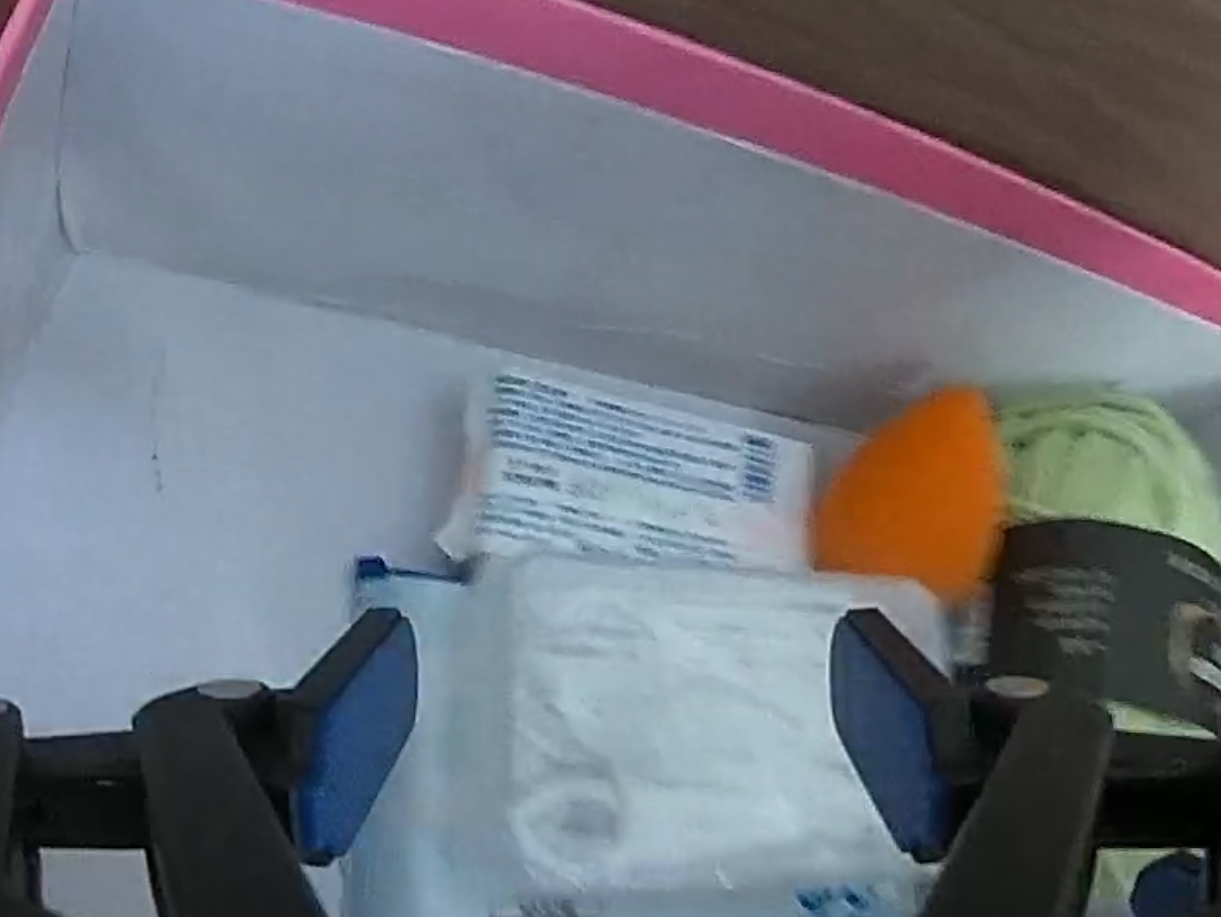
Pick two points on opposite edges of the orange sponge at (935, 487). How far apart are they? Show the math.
Physical span ~ 3.6 cm
Opposite edges: (845, 465), (1003, 505)
Apparent span = sqrt((1003 - 845)**2 + (505 - 465)**2) = 163 px
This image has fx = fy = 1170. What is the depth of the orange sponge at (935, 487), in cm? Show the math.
Depth = focal length * physical span / apparent span = 1170 * 3.6 / 163 = 25.8 cm
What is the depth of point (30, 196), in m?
0.17
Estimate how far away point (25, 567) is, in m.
0.20
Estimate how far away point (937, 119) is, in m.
0.19
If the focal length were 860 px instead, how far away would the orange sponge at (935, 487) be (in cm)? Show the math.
Depth = focal length * physical span / apparent span = 860 * 3.6 / 163 = 19.0 cm
